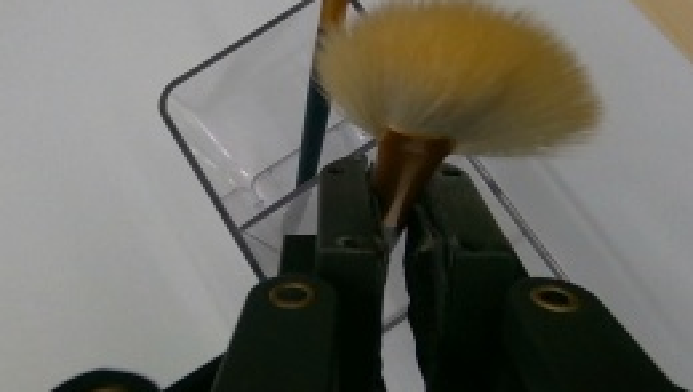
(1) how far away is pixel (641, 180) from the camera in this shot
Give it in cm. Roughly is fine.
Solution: Approx. 25 cm
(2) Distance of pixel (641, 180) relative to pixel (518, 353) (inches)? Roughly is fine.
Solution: Approx. 8 in
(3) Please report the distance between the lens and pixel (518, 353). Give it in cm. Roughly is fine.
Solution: Approx. 7 cm
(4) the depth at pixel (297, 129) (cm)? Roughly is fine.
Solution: Approx. 26 cm
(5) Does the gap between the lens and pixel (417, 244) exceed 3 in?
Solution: Yes
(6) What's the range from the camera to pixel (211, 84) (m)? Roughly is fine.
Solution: Approx. 0.16 m
